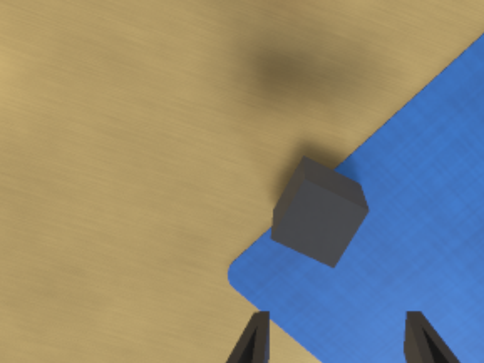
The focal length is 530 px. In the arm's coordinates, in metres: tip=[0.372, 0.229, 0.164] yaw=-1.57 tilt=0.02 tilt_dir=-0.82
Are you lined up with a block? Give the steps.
Block: at (319, 213)
Going straight down, the gripper lands at: (316, 158)
Offset right in the picture ~ 0.001 m
Offset up in the picture ~ -0.016 m
Picture right, in the arm's axes = (cos(yaw), sin(yaw)) = (cos(-1.57), sin(-1.57)) = (0.001, -1.000)
Picture up, in the arm's axes = (-sin(yaw), cos(yaw)) = (1.000, 0.001)
Move = offset right * picture right + offset up * picture up = 0.001 * (0.001, -1.000) + (-0.016) * (1.000, 0.001) = (-0.016, -0.001) m
Goal = tip + move = (0.372, 0.229) + (-0.016, -0.001) = (0.356, 0.228) m
Distance to move = sqrt((-0.016)**2 + (-0.001)**2) = 0.016 m
Lined up (within 0.02 m)? 0.016 < 0.02, so yes
